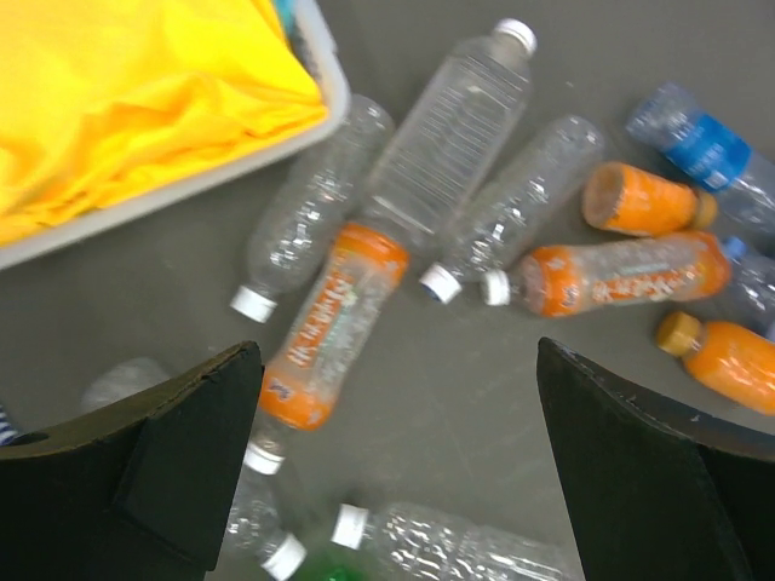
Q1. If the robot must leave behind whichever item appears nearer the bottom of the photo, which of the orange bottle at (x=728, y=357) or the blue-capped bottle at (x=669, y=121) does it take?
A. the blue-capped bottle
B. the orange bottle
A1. A

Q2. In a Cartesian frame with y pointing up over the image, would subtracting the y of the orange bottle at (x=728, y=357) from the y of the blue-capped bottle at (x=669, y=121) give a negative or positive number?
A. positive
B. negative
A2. A

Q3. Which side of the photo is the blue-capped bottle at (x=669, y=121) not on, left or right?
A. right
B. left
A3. B

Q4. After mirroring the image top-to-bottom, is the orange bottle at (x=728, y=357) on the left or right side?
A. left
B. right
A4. B

